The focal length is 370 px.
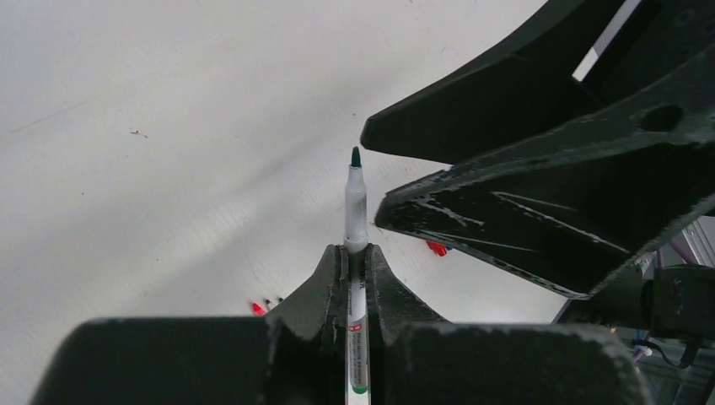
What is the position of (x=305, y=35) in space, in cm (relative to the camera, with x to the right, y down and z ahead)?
(-5.3, -16.0, 34.1)

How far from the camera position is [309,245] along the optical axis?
12.45 inches

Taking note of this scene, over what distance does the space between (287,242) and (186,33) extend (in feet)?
0.619

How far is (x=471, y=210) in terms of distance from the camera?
0.355 feet

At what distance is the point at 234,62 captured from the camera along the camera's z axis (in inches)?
12.14

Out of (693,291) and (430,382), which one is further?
(693,291)

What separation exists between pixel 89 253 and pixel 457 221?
10.09 inches

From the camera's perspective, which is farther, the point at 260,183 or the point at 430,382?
the point at 260,183

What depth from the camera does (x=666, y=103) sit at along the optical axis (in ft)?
0.282

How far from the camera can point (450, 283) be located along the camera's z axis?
0.377m

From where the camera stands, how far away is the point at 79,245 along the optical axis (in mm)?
245

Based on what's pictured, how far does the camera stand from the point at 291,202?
31.4 centimetres

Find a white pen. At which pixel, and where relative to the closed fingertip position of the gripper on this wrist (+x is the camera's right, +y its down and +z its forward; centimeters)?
(354,203), offset (-0.1, -1.9, -2.7)

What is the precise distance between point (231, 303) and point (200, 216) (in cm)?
7.1

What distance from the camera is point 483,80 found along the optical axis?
0.448 ft

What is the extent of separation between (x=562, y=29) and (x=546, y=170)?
61 mm

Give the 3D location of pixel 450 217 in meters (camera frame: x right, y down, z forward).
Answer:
(0.026, 0.003, 0.110)

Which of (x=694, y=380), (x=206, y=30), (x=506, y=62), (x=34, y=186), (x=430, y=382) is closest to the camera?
(x=430, y=382)
